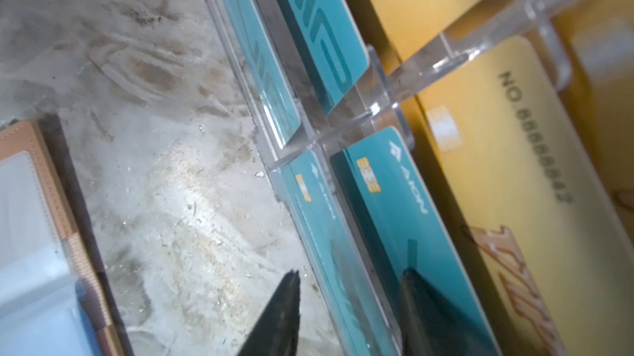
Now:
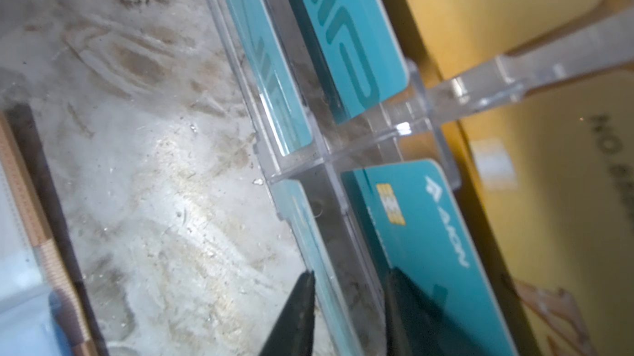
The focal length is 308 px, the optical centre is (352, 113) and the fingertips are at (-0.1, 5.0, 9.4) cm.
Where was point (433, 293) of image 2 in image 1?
[408, 251]
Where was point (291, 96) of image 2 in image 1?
[283, 90]
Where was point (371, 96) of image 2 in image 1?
[347, 81]
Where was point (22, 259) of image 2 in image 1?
[51, 252]
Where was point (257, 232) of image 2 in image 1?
[260, 221]
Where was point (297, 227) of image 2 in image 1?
[294, 208]
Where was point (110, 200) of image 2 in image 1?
[129, 196]
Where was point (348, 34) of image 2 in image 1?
[325, 31]
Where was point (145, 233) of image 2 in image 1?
[159, 225]
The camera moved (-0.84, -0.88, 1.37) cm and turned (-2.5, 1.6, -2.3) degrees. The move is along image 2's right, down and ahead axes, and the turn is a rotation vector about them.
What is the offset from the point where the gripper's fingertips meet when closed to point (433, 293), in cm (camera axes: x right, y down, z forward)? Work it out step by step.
Match in image 1: (408, 251)
Lens distortion: small
With the camera's turn undone = (408, 251) rotated by (2.5, -1.6, 2.3) degrees = (393, 237)
Disparity in y = 237 - 293 = -56 px
Pixels from centre = 237 - 113 = 124 px
Depth = (focal length * move down - pixels from centre * move ahead) / disparity = (308 * (-0.88) - 124 * 1.37) / (-56) = (-271.04 - 169.88) / (-56) = -440.92 / (-56) = 7.9 cm
Right of the camera ≈ 2.1 cm
Down from the camera ≈ 4.3 cm
From the fingertips = (right, down, depth) - fingertips = (2.1, 4.3, 7.9) - (-0.1, 5.0, 9.4) = (2.2, -0.7, -1.5) cm
Would closing now pinch that exact spot? maybe
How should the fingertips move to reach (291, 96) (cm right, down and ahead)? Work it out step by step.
Match in image 1: (283, 90)
Lens distortion: small
With the camera's turn undone = (283, 90) rotated by (2.5, -1.6, 2.3) degrees = (275, 73)
Disparity in y = 73 - 96 = -23 px
Pixels from centre = 73 - 113 = -40 px
Depth = (focal length * move down - pixels from centre * move ahead) / disparity = (308 * (-0.88) - (-40) * 1.37) / (-23) = (-271.04 - (-54.8)) / (-23) = -216.24 / (-23) = 9.4 cm
Right of the camera = (x - centre x) * depth / focal length = (291 - 352) * 9.4 / 308 = -1.9 cm
Down from the camera = (y - centre y) * depth / focal length = (96 - 113) * 9.4 / 308 = -0.5 cm
From the fingertips = (right, down, depth) - fingertips = (-1.9, -0.5, 9.4) - (-0.1, 5.0, 9.4) = (-1.8, -5.5, 0.0) cm
Would closing now pinch that exact spot? no
